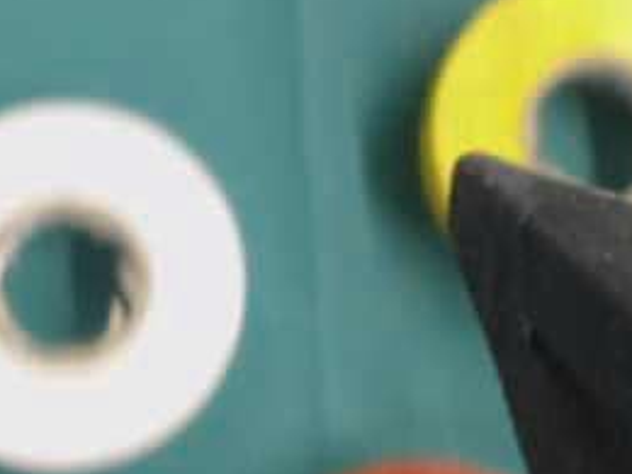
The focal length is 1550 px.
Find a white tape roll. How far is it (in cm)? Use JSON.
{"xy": [27, 404], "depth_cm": 32.5}
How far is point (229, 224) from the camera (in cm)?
33.0
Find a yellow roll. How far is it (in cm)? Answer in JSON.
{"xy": [616, 25], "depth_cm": 34.0}
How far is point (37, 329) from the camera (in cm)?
34.5
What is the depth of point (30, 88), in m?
0.35
